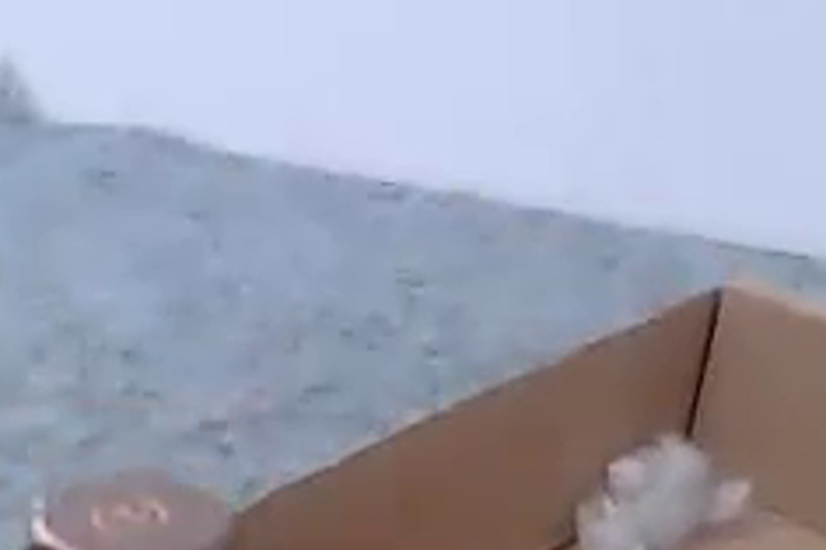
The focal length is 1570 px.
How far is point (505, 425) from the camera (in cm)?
25.2
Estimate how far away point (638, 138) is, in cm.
43.4
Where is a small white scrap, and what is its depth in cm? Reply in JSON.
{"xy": [659, 506], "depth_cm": 27.0}
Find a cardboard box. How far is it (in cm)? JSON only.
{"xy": [453, 506], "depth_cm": 25.0}
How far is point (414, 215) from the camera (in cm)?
44.7
